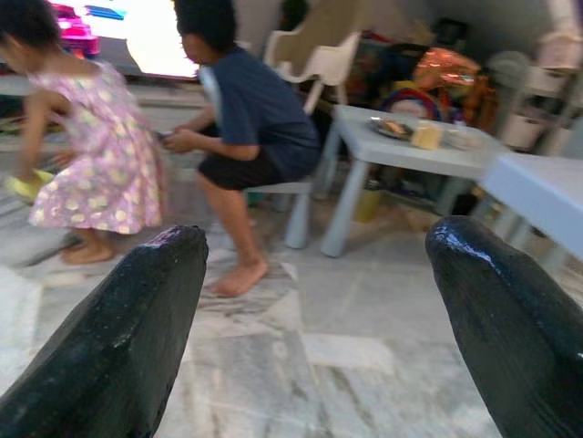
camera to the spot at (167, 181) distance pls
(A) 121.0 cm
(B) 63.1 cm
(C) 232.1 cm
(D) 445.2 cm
(A) 121.0 cm
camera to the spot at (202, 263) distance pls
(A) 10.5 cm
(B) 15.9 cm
(A) 10.5 cm
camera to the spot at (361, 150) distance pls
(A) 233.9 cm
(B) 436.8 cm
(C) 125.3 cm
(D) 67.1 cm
(C) 125.3 cm
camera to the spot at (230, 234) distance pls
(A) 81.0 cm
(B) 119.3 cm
(B) 119.3 cm
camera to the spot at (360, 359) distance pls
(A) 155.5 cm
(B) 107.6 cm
(B) 107.6 cm
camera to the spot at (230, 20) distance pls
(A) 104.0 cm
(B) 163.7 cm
(A) 104.0 cm
